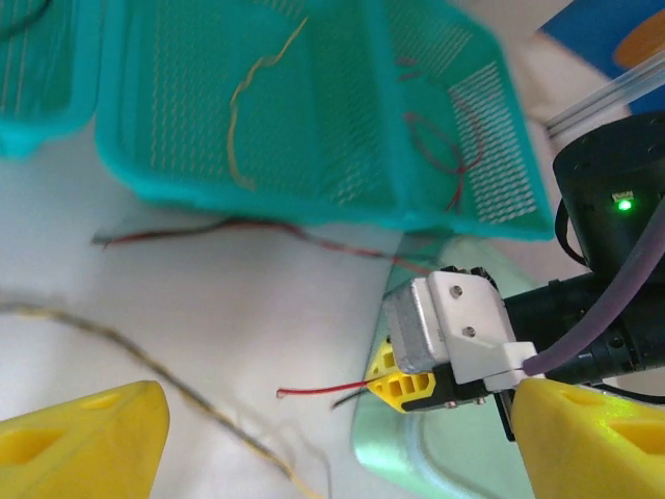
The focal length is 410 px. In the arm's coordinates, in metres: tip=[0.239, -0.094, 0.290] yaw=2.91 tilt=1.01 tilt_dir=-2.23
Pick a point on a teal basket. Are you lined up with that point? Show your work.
Teal basket: at (389, 98)
Going straight down, the gripper lands at: (139, 426)
Error right in the picture ~ 0.166 m
Error up in the picture ~ 0.312 m
Picture right, in the arm's axes = (cos(yaw), sin(yaw)) = (cos(2.91), sin(2.91)) = (-0.973, 0.230)
Picture up, in the arm's axes = (-sin(yaw), cos(yaw)) = (-0.230, -0.973)
Move = error right * picture right + error up * picture up = 0.166 * (-0.973, 0.230) + 0.312 * (-0.230, -0.973) = (-0.233, -0.265) m
Target = tip + move = (0.239, -0.094) + (-0.233, -0.265) = (0.006, -0.359) m
Distance to move = sqrt((-0.233)**2 + (-0.265)**2) = 0.353 m
Lined up (within 0.02 m)? 0.353 >= 0.02, so no
